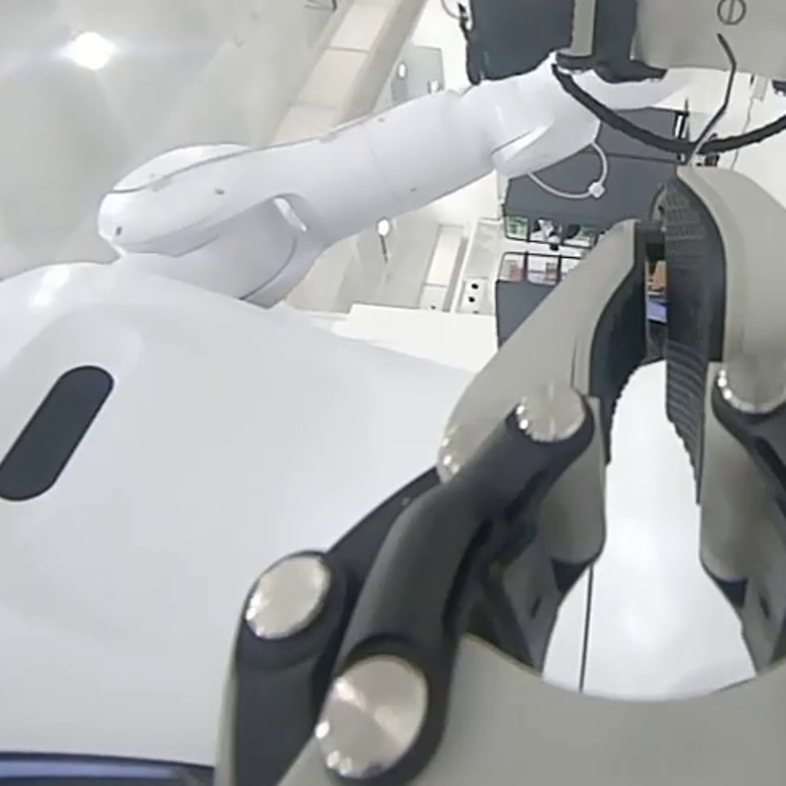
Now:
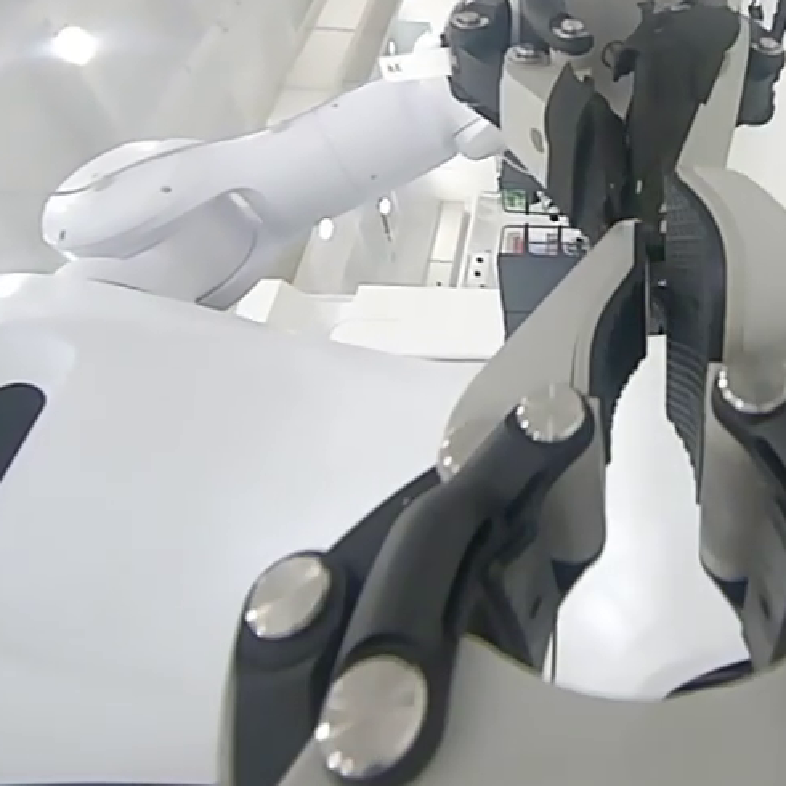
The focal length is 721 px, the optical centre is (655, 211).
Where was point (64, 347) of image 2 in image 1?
[132, 334]
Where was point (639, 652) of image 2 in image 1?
[664, 663]
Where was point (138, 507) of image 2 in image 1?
[197, 491]
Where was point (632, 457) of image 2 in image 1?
[668, 471]
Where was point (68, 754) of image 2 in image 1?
[118, 728]
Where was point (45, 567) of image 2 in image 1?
[109, 542]
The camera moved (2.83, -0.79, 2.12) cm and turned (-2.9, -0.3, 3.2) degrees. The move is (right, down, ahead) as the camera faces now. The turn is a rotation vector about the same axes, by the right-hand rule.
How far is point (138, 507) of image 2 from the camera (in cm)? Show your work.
Match in image 1: (197, 491)
Lens distortion: small
Corrected for the turn = (197, 491) rotated by (2.9, 0.3, -3.2) degrees = (226, 473)
Parallax in x = 226 - 138 = 88 px
Pixels from centre = 226 - 655 = -429 px
Depth = (focal length * move right - pixels from centre * move ahead) / parallax = (721 * 2.83 - (-429) * 2.12) / 88 = (2040.43 - (-909.48)) / 88 = 2949.91 / 88 = 33.5 cm
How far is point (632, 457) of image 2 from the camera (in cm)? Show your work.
Match in image 1: (668, 471)
Lens distortion: small
Corrected for the turn = (668, 471) rotated by (2.9, 0.3, -3.2) degrees = (685, 429)
Parallax in x = 685 - 632 = 53 px
Pixels from centre = 685 - 655 = 30 px
Depth = (focal length * move right - pixels from centre * move ahead) / parallax = (721 * 2.83 - 30 * 2.12) / 53 = (2040.43 - 63.6) / 53 = 1976.83 / 53 = 37.3 cm
